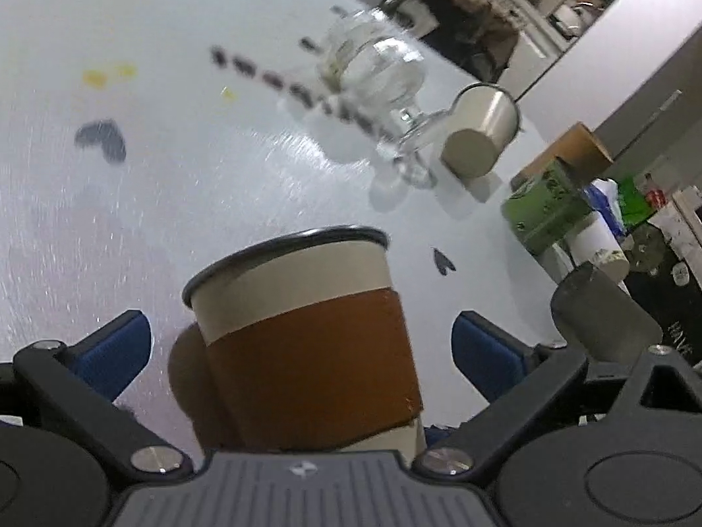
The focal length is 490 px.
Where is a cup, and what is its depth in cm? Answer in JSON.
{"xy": [301, 323], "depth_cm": 14.7}
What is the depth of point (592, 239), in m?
0.517
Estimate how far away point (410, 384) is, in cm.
15.2
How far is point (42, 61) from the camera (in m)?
0.243
